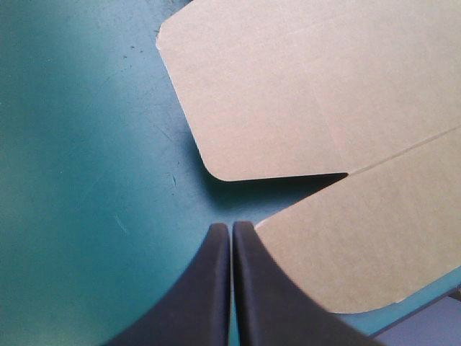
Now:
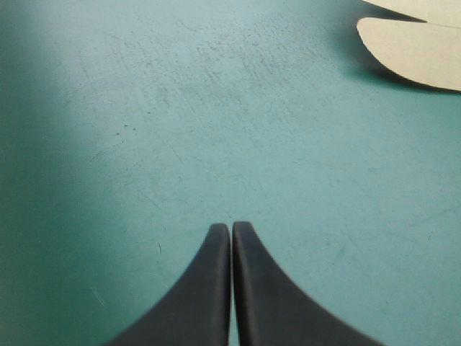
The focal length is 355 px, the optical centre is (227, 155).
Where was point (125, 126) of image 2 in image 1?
[132, 47]
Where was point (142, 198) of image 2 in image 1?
[154, 130]
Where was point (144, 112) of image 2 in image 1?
[151, 31]
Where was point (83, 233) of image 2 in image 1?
[101, 164]
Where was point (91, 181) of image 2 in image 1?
[103, 110]
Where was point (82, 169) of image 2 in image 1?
[93, 97]
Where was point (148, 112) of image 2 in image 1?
[155, 30]
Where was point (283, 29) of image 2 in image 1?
out of view
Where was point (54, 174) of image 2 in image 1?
[65, 102]
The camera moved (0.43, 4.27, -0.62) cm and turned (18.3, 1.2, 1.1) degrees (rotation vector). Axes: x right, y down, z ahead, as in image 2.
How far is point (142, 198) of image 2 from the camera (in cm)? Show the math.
In image 1: (154, 130)
Lens distortion: small
With the camera's turn undone = (154, 130) rotated by (-18.3, -1.2, -1.1) degrees = (144, 247)
Shift in y = 247 − 198 = 49 px
Pixels from centre = 247 − 155 = 92 px
Depth = (focal length × move down − pixels from centre × move ahead) ÷ shift = (355 × 4.27 − 92 × (-0.62)) ÷ 49 = (1515.85 − (-57.04)) ÷ 49 = 1572.89 ÷ 49 = 32.1 cm
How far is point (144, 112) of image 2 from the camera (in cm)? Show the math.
In image 1: (151, 31)
Lens distortion: small
With the camera's turn undone = (151, 31) rotated by (-18.3, -1.2, -1.1) degrees = (146, 150)
Shift in y = 150 − 112 = 38 px
Pixels from centre = 150 − 155 = -5 px
Depth = (focal length × move down − pixels from centre × move ahead) ÷ shift = (355 × 4.27 − (-5) × (-0.62)) ÷ 38 = (1515.85 − 3.1) ÷ 38 = 1512.75 ÷ 38 = 39.8 cm
